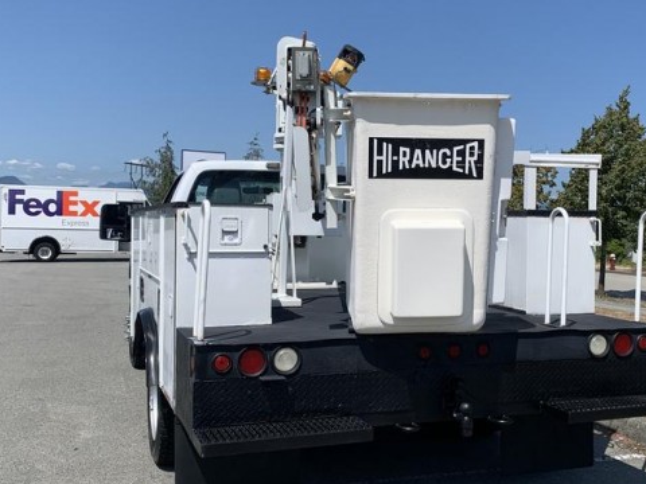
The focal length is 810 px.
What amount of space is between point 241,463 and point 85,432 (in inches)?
104

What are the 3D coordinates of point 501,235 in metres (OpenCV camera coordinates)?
(1.12, -0.04, 5.05)

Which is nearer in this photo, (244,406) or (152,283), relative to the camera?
(244,406)

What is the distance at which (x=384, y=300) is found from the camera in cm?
381

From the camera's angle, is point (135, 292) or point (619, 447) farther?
point (135, 292)

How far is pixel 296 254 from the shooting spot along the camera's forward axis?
6.03 meters

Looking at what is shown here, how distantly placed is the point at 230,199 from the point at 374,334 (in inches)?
142

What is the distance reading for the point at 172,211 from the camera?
435 centimetres

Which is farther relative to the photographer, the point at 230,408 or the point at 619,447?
the point at 619,447

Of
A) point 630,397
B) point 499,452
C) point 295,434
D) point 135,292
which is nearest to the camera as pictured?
point 295,434

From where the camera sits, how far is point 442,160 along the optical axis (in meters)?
3.79

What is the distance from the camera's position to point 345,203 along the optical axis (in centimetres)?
453

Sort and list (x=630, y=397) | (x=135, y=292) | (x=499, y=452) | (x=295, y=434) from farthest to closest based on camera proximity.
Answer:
(x=135, y=292) → (x=499, y=452) → (x=630, y=397) → (x=295, y=434)

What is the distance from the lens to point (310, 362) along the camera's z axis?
384 cm

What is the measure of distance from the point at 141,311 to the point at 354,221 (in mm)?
2646

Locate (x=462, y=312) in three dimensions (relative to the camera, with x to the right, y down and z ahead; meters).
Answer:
(0.66, 0.34, 3.81)

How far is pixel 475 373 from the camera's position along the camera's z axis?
410cm

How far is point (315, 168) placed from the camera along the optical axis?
5.15m

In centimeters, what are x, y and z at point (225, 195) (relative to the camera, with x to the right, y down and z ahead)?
(-84, -40, 723)

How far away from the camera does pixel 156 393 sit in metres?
5.16

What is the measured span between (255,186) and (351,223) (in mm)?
3475

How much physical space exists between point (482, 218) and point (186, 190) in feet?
12.6

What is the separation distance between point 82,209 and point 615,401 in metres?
31.2
